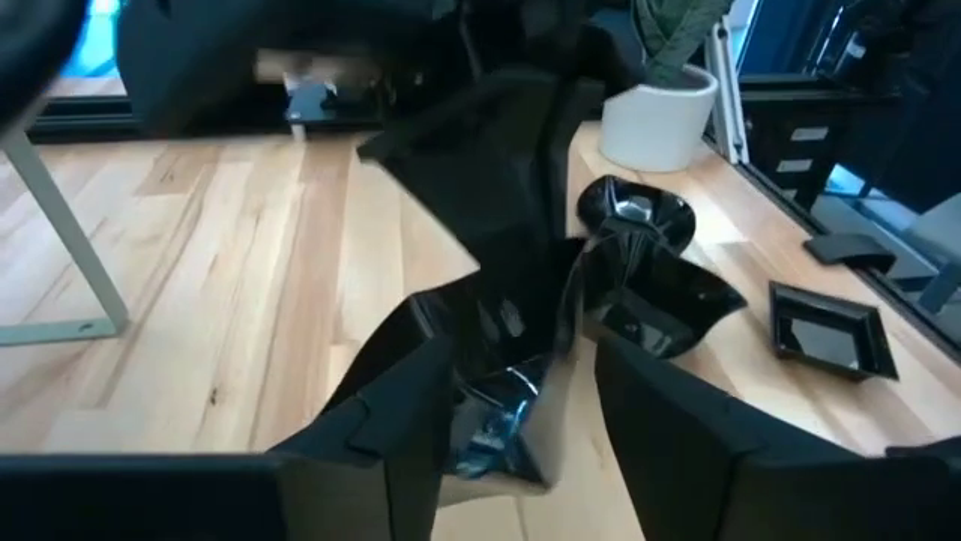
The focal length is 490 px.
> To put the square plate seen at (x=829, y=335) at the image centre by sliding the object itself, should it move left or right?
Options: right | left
left
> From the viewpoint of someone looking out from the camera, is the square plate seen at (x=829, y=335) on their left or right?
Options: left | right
right
